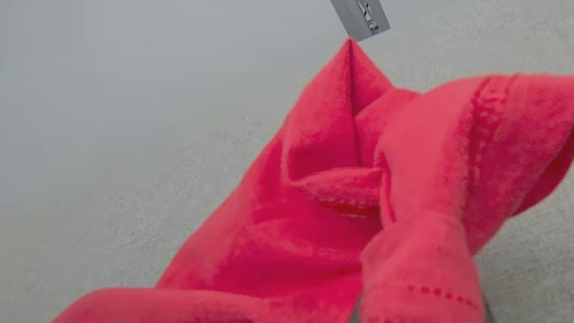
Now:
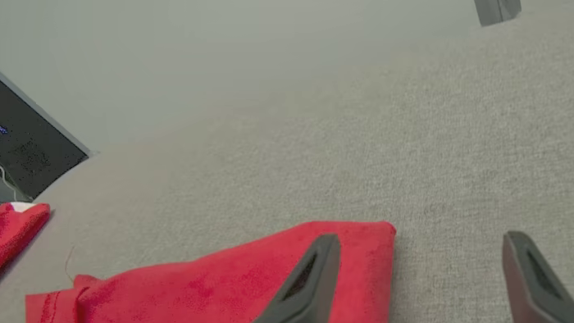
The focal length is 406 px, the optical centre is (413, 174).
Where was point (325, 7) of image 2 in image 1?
[196, 45]
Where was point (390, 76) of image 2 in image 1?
[233, 112]
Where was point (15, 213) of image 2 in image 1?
out of view
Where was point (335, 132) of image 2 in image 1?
[170, 177]
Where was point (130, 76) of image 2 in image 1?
out of view
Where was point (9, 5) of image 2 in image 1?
out of view
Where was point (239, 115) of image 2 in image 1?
[90, 170]
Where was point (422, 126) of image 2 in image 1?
[247, 161]
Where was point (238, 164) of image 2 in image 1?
[75, 224]
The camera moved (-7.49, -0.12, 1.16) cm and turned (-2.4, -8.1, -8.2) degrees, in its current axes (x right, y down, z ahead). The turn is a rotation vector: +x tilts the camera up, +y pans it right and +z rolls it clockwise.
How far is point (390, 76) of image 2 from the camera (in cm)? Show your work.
Match in image 1: (233, 112)
Lens distortion: small
Without the rotation = (233, 112) rotated by (2.4, 8.1, 8.2) degrees = (308, 78)
Parallax in x = 308 - 390 = -82 px
Pixels from centre = 308 - 413 = -105 px
Depth = (focal length * move right - pixels from centre * move ahead) / parallax = (406 * (-7.49) - (-105) * 1.16) / (-82) = (-3040.94 - (-121.8)) / (-82) = -2919.14 / (-82) = 35.6 cm
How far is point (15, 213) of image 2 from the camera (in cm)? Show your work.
Match in image 1: out of view, so can't triangulate
Depth by eye: about 40.4 cm
